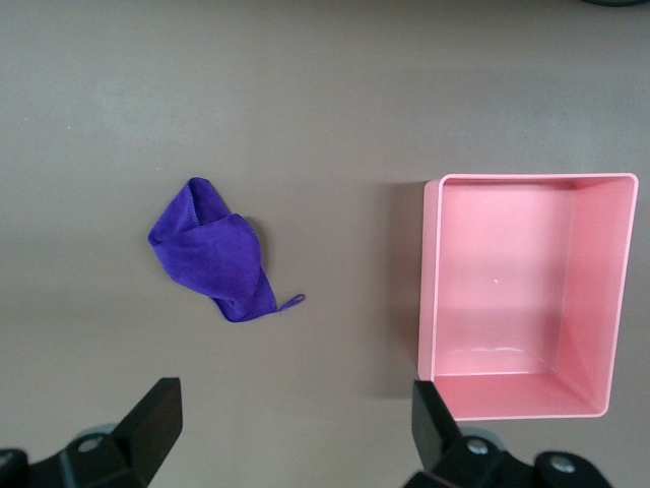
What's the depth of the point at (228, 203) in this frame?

~22.0 in.

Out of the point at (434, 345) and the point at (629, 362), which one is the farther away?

The point at (629, 362).

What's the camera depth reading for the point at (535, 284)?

~23.1 in.

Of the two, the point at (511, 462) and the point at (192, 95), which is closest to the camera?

The point at (511, 462).

